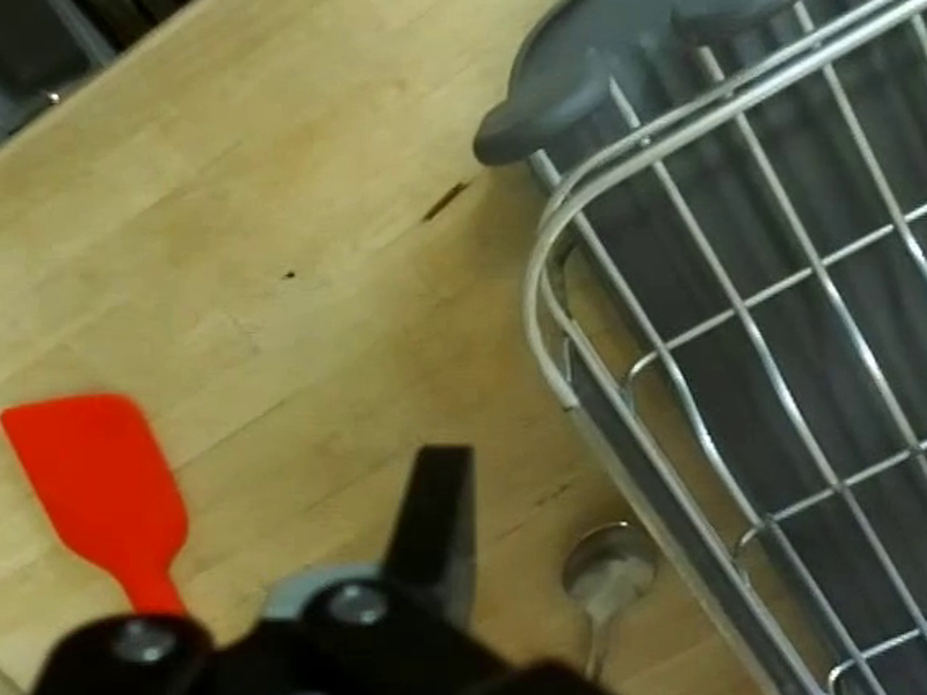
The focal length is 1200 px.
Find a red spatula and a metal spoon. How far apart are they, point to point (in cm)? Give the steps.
Red spatula: pixel (94, 463), depth: about 49.2 cm
Metal spoon: pixel (610, 564), depth: about 51.7 cm
Gap across the image: about 21.8 cm
Depth gap = 51.7 - 49.2 = 2.5 cm
Distance = sqrt(gap across the image^2 + depth gap^2) = sqrt(21.8^2 + 2.5^2) = 21.9 cm
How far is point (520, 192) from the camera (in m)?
0.45
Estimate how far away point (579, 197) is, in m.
0.33
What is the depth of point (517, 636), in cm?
55.3
